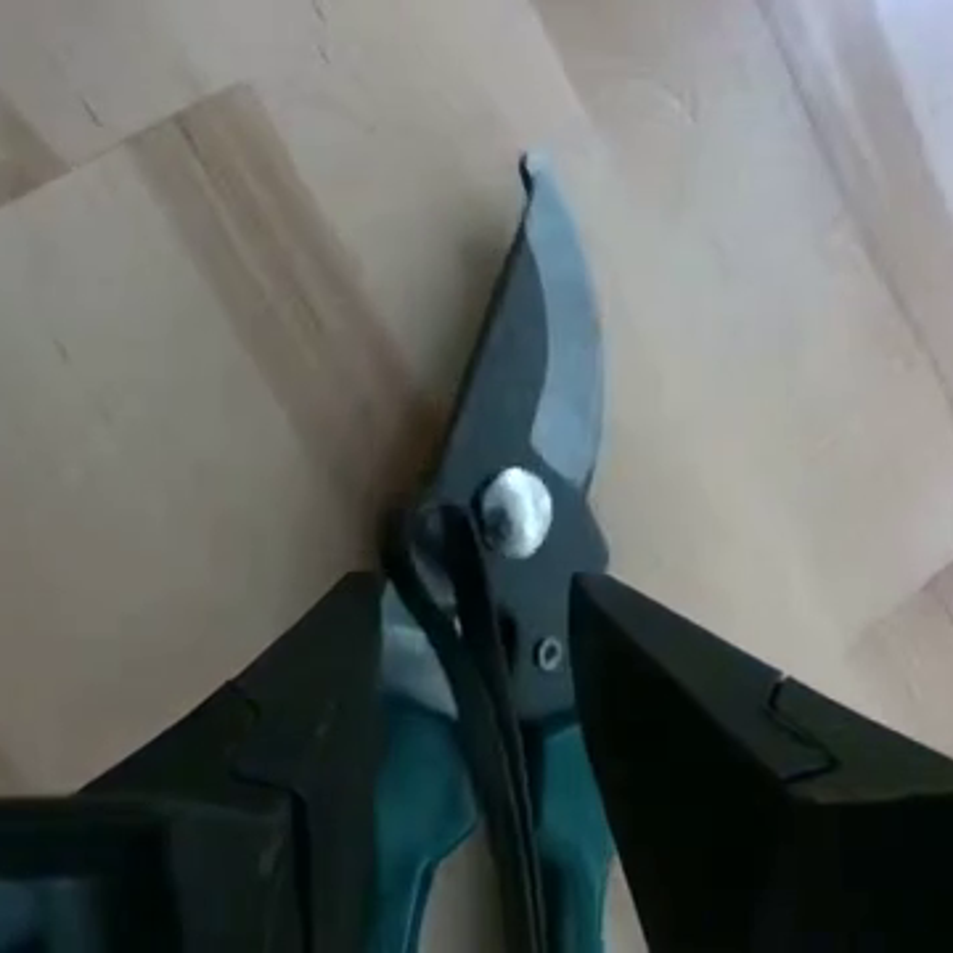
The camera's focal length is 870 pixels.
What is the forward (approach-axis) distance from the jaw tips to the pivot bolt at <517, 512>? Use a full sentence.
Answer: Ignoring sideways offset, the pivot bolt at <517, 512> is ahead of the fingertips along the gripper's pointing direction by 12 millimeters.
